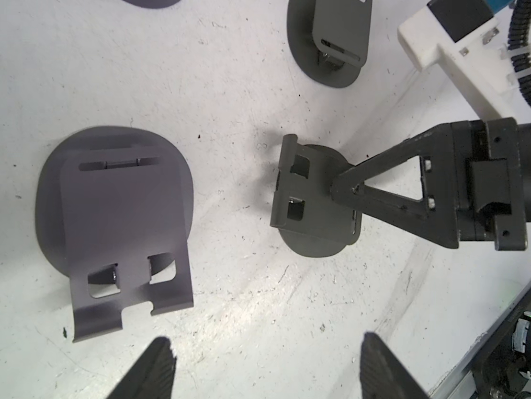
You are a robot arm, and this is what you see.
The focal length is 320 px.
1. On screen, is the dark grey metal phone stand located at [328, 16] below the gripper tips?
no
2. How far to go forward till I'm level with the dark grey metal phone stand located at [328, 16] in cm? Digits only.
20.6
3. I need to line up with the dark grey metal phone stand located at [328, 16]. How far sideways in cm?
right by 5.7
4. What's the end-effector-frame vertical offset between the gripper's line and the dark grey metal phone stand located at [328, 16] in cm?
up by 7.1
